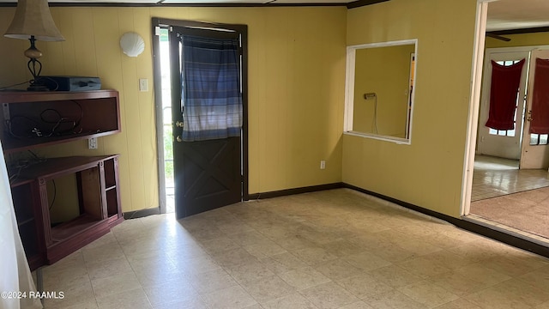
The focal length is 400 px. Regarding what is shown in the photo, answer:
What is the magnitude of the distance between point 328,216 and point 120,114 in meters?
2.40

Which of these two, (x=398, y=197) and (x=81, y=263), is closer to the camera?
(x=81, y=263)

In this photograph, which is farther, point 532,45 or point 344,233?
point 532,45

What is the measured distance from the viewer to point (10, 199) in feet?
7.69

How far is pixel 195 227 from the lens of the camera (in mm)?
4039

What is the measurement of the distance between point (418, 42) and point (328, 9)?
1.29m

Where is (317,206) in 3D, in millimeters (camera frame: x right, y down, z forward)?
(505, 606, 4688)

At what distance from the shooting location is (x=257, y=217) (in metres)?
4.30

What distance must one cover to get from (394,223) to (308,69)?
83.6 inches

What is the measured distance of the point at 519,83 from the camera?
6.78 meters

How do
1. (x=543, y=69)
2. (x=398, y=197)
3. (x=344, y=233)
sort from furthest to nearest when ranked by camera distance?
(x=543, y=69)
(x=398, y=197)
(x=344, y=233)

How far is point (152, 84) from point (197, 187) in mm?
1197

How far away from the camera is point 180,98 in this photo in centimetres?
419

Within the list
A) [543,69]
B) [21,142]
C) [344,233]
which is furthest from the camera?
[543,69]

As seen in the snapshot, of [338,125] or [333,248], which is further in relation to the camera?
[338,125]

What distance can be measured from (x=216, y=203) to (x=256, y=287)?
189 centimetres

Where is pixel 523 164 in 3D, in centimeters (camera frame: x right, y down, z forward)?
(396, 16, 639)

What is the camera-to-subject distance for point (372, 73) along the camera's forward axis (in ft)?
19.0

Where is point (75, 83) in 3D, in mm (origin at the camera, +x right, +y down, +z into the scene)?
(-1692, -603, 3424)

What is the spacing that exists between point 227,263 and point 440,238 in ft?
6.49

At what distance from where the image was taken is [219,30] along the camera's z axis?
14.3ft

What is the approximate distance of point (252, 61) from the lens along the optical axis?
15.2ft

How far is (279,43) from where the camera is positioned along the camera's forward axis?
15.6 feet
